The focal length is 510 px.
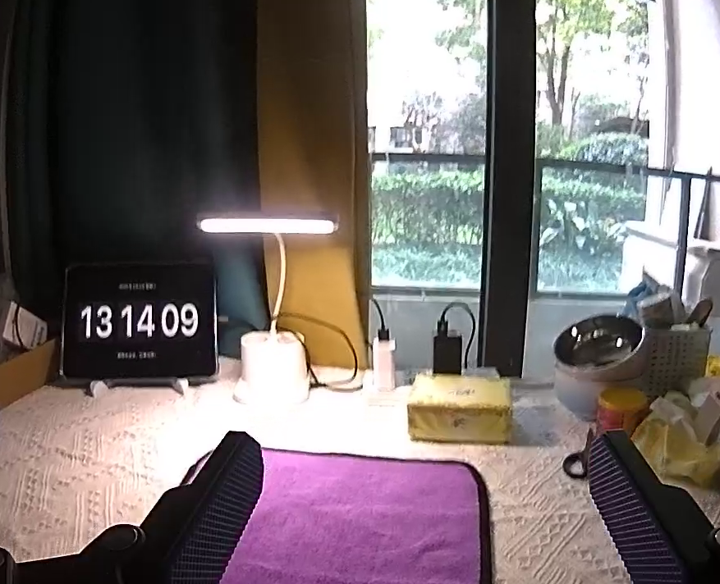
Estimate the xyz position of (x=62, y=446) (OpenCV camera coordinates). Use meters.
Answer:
(-0.367, 0.183, 0.518)

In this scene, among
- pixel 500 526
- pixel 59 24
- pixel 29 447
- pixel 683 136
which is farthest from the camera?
pixel 683 136

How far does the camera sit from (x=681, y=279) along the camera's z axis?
2.124 m

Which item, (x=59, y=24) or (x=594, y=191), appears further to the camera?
(x=594, y=191)

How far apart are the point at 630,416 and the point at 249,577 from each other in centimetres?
41.5

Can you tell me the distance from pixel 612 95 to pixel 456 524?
2.447 metres

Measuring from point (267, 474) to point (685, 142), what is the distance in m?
2.701

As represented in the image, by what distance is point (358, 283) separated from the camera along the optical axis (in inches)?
27.51

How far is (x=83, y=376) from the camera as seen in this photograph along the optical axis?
671mm

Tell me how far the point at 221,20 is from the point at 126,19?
7.27 inches

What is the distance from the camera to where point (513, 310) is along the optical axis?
795 millimetres

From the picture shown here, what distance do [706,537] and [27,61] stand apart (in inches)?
37.15

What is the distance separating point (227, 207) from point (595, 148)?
2.164 meters

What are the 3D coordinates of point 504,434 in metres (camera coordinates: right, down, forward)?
(0.162, 0.163, 0.545)

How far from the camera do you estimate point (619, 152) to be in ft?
7.391

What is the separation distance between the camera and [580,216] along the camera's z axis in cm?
232.9

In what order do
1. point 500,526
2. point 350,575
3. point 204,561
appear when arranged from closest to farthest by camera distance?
point 204,561 < point 350,575 < point 500,526

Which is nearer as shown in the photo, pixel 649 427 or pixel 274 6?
pixel 649 427

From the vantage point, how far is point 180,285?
2.428 feet

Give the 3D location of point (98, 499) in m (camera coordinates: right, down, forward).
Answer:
(-0.271, 0.205, 0.431)

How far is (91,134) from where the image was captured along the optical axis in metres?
0.707

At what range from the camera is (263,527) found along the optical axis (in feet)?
1.340

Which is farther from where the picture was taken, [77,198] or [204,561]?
[77,198]
